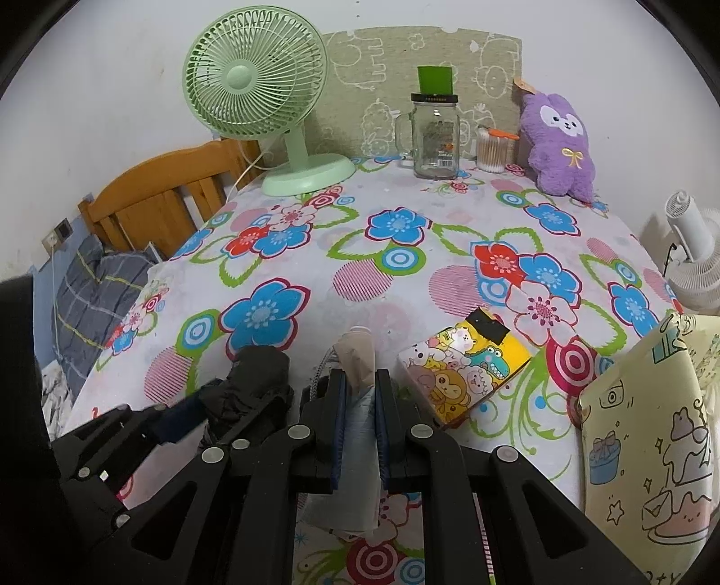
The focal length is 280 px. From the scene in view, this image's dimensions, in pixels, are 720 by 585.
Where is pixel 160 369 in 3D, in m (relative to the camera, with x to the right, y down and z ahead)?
(-0.180, 0.056, 0.202)

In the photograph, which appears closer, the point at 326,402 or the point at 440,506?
the point at 440,506

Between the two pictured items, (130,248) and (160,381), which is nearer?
(160,381)

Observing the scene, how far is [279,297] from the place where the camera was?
246 millimetres

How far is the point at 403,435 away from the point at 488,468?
0.094 ft

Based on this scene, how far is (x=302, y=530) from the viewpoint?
0.115 metres

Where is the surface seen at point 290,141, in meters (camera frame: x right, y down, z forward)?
(-0.115, -0.287, 0.402)

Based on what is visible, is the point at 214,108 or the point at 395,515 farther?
the point at 214,108

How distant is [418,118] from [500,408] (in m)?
0.385

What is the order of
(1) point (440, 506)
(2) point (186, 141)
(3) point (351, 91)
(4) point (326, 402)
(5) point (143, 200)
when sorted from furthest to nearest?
(5) point (143, 200), (2) point (186, 141), (3) point (351, 91), (4) point (326, 402), (1) point (440, 506)

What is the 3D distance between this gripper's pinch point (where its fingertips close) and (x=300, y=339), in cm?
9.4

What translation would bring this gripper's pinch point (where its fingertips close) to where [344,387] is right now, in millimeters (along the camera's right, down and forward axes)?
(-6, -5, -22)

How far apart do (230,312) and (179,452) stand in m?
0.136

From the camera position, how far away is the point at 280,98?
0.274 metres

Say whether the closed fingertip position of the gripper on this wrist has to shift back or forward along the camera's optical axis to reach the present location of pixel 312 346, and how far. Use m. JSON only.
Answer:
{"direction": "forward", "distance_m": 0.075}

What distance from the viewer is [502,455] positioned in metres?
0.064

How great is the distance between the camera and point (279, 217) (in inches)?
14.26

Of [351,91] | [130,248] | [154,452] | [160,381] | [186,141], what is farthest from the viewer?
[130,248]

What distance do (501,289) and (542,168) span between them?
300 mm

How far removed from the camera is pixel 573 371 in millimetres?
155

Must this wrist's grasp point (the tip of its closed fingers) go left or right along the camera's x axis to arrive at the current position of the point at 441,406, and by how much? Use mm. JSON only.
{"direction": "right", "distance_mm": 43}

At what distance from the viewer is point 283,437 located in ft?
0.246

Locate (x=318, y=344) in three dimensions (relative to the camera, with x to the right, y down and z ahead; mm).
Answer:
(-29, 27, 205)

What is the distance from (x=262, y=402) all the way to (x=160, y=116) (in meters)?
0.791

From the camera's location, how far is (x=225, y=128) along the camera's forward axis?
31.2 centimetres

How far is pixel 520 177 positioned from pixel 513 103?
16.5cm

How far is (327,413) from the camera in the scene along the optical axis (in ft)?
0.291
